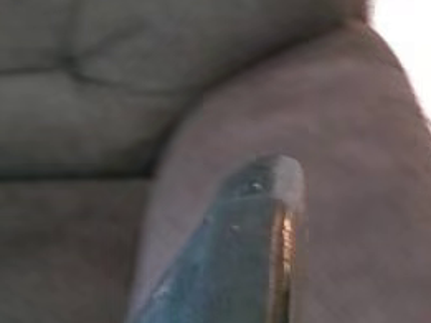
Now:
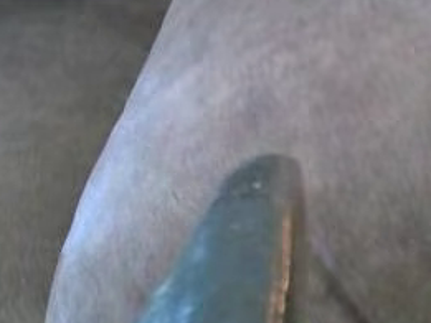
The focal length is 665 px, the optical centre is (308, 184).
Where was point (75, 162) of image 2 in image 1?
out of view
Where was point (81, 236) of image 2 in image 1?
out of view
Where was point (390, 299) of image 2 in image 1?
out of view
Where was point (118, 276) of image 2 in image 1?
out of view
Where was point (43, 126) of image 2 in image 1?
out of view
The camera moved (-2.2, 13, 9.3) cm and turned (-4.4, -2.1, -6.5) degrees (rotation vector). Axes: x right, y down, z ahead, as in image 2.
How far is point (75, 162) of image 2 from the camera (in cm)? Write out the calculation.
Same point in image 1: out of view, so can't triangulate
Estimated depth ≈ 38.6 cm
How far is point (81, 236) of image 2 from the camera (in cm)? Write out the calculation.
Same point in image 1: out of view, so can't triangulate
Estimated depth ≈ 26.0 cm
